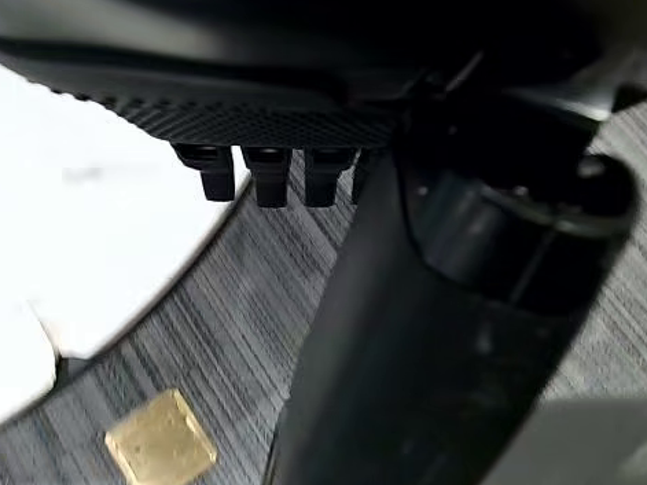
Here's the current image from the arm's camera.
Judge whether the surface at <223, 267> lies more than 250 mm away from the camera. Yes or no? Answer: yes
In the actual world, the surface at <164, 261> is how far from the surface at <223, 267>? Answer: The distance is about 374 mm.
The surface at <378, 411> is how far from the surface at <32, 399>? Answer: It's about 244 mm.
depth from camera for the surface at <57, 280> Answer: Somewhere near 239 mm.
